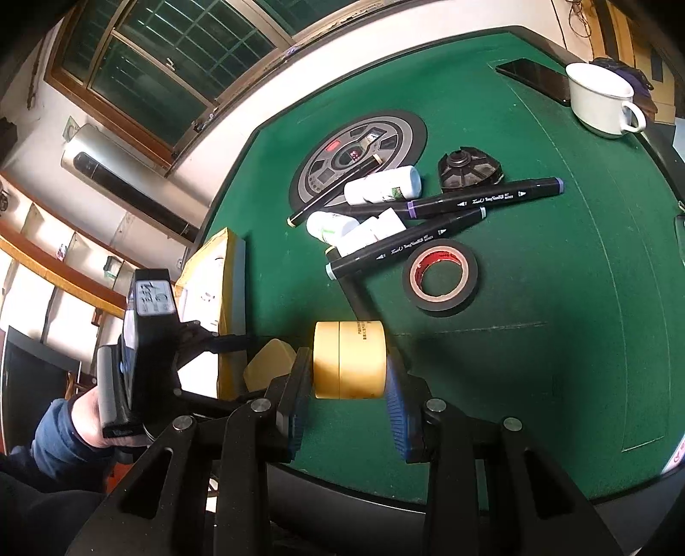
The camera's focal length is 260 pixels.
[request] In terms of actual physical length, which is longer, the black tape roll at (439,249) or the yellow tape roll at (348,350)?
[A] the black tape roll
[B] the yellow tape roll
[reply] [A] the black tape roll
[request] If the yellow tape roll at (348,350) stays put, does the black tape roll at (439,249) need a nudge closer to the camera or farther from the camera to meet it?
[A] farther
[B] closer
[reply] [B] closer
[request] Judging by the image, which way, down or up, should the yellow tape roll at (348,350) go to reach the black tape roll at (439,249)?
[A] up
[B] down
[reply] [A] up
